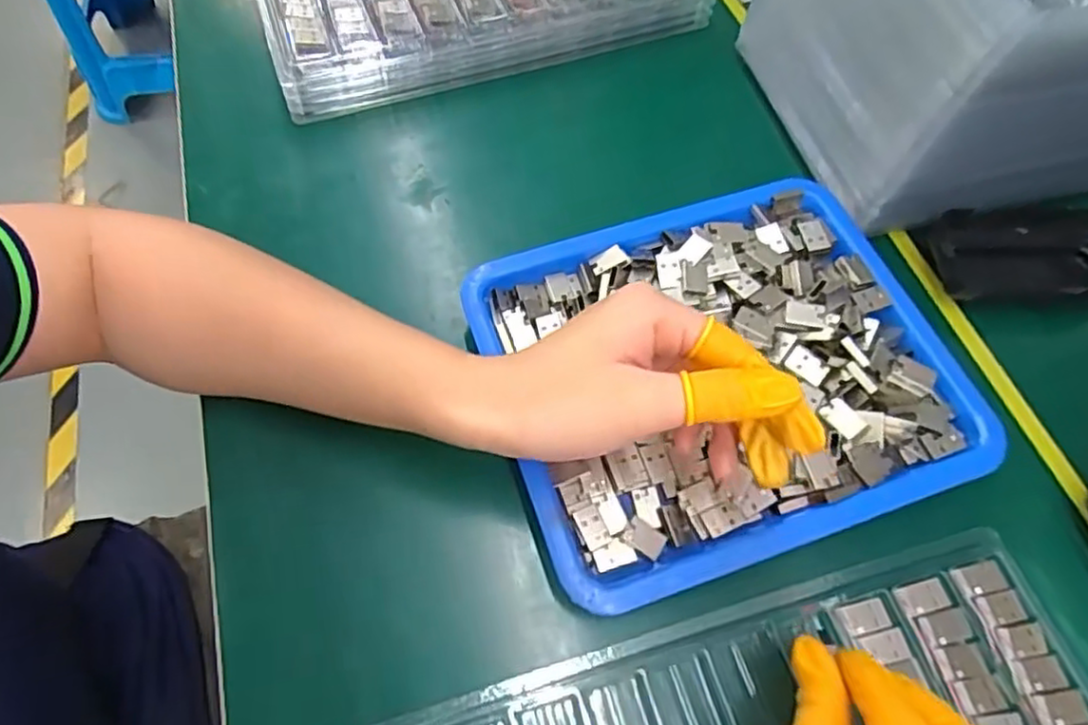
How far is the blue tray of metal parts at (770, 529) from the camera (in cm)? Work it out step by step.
Endpoints: (543, 550), (986, 399)
Real size ≈ 23.1 cm
Size in pixels = √((986 − 543)² + (550 − 399)²) = 468 px
Focal length ≈ 670 px
Distance from the camera = focal length × real size / size in pixels = 670 × 23.1 / 468 = 33.1 cm
